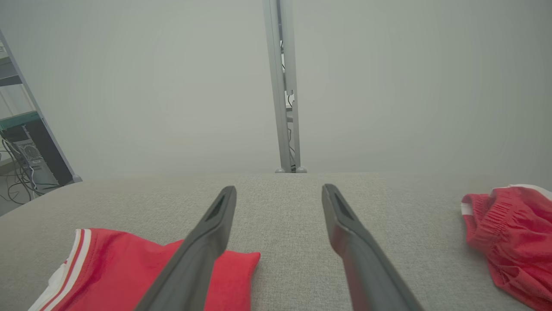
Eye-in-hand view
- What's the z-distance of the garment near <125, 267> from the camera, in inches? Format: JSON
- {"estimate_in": 8.3}
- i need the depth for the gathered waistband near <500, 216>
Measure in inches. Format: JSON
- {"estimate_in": 8.4}
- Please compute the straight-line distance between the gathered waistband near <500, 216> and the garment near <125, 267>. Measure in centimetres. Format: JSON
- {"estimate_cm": 39.4}
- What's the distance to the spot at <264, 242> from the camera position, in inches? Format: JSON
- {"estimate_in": 10.4}
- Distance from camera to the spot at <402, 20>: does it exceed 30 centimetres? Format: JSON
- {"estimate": true}
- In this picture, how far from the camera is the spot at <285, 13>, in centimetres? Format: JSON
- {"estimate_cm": 57.3}
